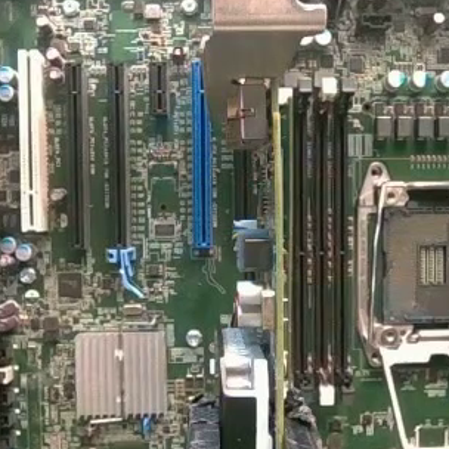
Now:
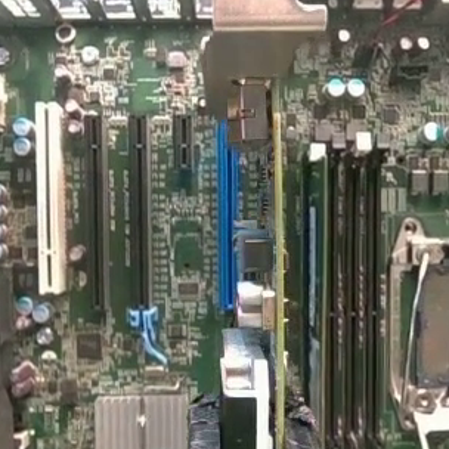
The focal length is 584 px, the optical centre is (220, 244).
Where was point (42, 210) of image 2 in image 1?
[24, 152]
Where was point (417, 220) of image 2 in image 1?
[382, 164]
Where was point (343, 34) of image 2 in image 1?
out of view
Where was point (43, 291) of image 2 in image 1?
[25, 229]
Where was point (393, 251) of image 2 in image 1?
[360, 194]
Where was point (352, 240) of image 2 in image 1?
[320, 182]
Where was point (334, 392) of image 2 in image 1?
[304, 329]
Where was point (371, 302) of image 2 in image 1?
[339, 242]
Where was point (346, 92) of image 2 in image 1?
[314, 42]
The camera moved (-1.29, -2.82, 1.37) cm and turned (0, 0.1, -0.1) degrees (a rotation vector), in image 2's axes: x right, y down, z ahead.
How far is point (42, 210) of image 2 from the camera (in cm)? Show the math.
Same point in image 1: (24, 152)
Lens distortion: small
Without the rotation = (24, 152) rotated by (0, -0.1, 0.1) degrees = (23, 152)
Parallax in y = 152 - 210 = -58 px
Pixels from centre = 152 - 244 = -92 px
Depth = (focal length * move down - pixels from centre * move ahead) / parallax = (584 * (-2.82) - (-92) * 1.37) / (-58) = (-1646.88 - (-126.04)) / (-58) = -1520.84 / (-58) = 26.2 cm
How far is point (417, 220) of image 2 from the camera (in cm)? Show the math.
Same point in image 1: (382, 164)
Lens distortion: small
Without the rotation = (382, 164) rotated by (0, -0.1, 0.1) degrees = (381, 164)
Parallax in y = 164 - 220 = -56 px
Pixels from centre = 164 - 244 = -80 px
Depth = (focal length * move down - pixels from centre * move ahead) / parallax = (584 * (-2.82) - (-80) * 1.37) / (-56) = (-1646.88 - (-109.6)) / (-56) = -1537.28 / (-56) = 27.5 cm
